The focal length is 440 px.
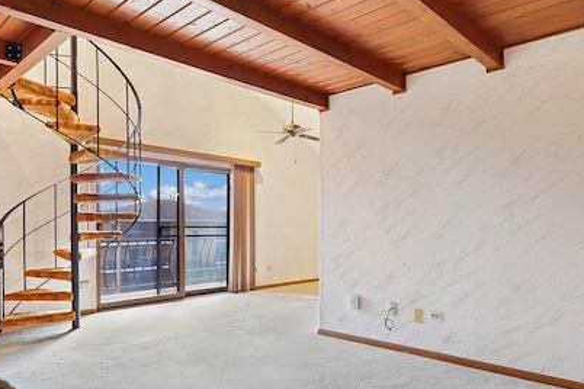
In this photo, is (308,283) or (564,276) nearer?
(564,276)

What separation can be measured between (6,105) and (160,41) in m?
3.20

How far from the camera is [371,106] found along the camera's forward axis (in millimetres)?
4375

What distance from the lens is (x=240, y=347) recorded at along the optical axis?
420cm

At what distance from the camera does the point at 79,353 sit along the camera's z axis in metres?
4.16

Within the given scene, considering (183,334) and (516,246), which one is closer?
(516,246)

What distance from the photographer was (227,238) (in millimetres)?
7899

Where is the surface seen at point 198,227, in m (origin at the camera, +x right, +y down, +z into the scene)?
(-1.54, 0.57, 7.58)

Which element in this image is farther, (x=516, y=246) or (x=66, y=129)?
(x=66, y=129)

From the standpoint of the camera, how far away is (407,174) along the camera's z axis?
4019 mm

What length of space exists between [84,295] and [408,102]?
474cm

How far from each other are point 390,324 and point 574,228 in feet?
6.00

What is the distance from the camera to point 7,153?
554 cm

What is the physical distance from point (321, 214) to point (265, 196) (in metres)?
3.64

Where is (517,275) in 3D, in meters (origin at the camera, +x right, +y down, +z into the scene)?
(1.74, 0.62, 3.23)

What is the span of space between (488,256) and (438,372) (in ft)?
3.34

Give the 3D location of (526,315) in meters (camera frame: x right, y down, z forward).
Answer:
(1.79, 0.92, 3.17)

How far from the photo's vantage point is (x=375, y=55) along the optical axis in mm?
3726

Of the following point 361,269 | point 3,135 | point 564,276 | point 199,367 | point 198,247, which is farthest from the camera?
point 198,247

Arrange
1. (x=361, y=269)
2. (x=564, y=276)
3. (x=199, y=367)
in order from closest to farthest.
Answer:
1. (x=564, y=276)
2. (x=199, y=367)
3. (x=361, y=269)

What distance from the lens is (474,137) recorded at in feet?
11.7

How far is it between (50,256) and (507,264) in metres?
5.26

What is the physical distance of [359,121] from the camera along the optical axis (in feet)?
14.7
